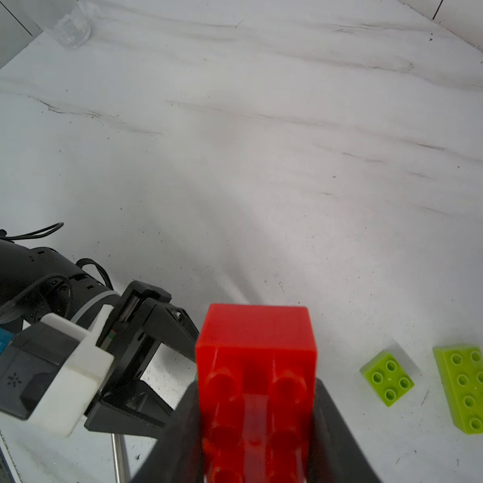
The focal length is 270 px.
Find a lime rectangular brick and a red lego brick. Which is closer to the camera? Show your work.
Lime rectangular brick: at (467, 383), depth ≈ 23.5 cm
Red lego brick: at (254, 349), depth ≈ 7.4 cm
Comparison: 7.4 < 23.5
Answer: red lego brick
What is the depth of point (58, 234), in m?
0.353
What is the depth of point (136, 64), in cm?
40.3
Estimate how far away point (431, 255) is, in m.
0.284
